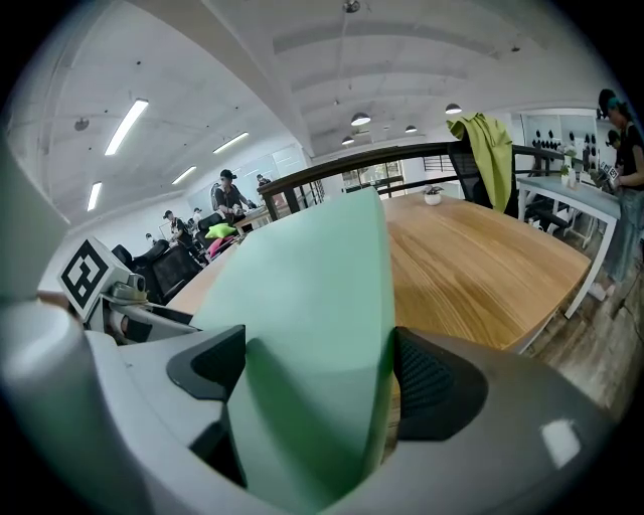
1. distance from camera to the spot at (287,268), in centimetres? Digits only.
12.3
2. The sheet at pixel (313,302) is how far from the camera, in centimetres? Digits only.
9.7
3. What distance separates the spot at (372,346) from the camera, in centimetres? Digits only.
6.5
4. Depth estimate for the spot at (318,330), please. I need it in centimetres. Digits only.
8.3
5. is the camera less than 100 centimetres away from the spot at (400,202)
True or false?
True.
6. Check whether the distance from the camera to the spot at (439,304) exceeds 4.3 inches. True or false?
True.
